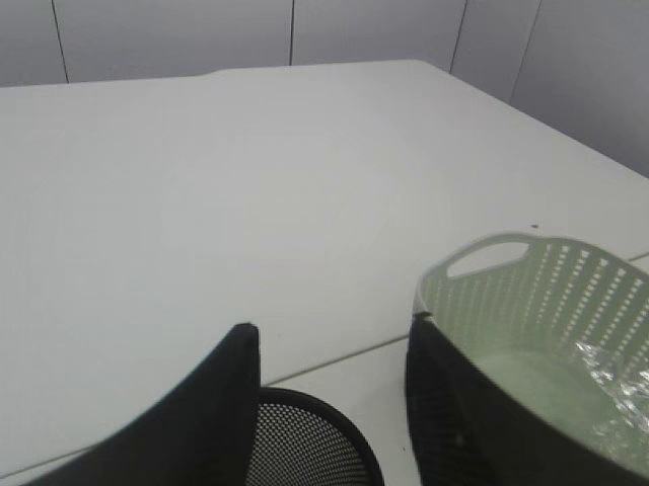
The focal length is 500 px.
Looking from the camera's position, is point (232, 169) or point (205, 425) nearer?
point (205, 425)

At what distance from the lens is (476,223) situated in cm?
50.8

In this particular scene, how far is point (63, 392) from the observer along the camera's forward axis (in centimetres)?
30.2

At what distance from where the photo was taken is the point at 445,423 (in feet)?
0.289

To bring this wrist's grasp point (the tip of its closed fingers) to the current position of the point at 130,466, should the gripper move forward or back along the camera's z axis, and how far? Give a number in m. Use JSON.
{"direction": "back", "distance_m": 0.056}

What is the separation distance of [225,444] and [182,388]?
1.2 cm

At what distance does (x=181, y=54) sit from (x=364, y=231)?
1.764ft

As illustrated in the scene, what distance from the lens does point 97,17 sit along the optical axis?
75.2 cm

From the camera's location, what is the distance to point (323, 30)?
920 mm

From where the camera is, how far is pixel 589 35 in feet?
2.701

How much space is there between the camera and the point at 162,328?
0.352 m

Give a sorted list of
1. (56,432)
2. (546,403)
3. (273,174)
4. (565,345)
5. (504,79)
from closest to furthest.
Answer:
1. (56,432)
2. (546,403)
3. (565,345)
4. (273,174)
5. (504,79)

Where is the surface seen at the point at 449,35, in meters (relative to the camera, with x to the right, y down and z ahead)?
(0.261, -0.399, 1.048)

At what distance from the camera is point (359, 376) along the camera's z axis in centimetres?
33.3

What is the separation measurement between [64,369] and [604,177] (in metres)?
0.614

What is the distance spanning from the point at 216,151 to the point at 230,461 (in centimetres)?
52.6

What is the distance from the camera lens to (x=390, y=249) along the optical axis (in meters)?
0.456

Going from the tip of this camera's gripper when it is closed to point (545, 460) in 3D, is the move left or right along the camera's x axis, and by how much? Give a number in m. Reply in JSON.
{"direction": "right", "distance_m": 0.027}

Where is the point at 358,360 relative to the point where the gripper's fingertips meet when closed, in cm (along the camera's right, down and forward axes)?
(2.1, 6.1, 22.4)

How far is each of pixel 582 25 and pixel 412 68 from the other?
0.287 meters

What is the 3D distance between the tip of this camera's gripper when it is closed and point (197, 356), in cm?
23.8

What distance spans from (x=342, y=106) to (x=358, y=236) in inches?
13.20

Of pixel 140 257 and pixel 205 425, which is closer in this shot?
pixel 205 425

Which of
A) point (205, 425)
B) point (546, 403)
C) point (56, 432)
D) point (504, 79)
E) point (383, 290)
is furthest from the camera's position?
point (504, 79)

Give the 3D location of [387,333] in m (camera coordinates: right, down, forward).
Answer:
(0.047, 0.079, 0.368)

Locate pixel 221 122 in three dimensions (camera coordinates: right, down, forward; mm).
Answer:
(-136, -139, 661)
